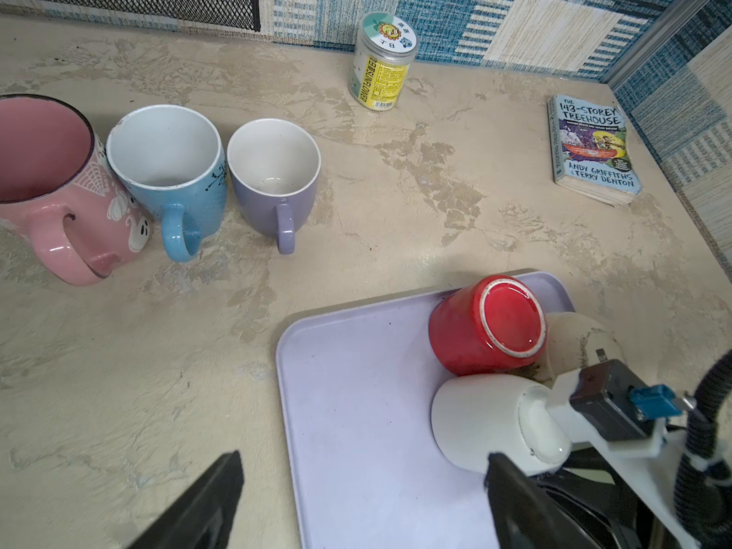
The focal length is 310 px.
Can you tell how far the lilac tray at (360, 428) is from the camera?
30.1cm.
Distance of the spot at (66, 69) from the lens?
36.4cm.
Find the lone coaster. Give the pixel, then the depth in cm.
Not visible.
Find the inverted red mug. Give the pixel, then the depth in cm.
(484, 327), 27.5cm
